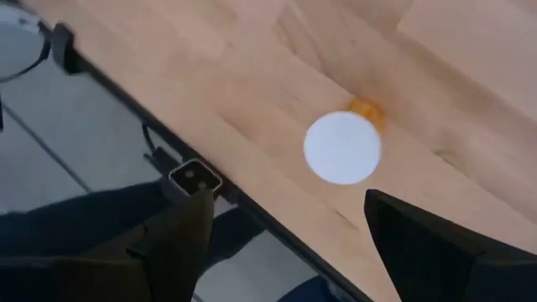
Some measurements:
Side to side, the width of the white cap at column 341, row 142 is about 4.3 centimetres.
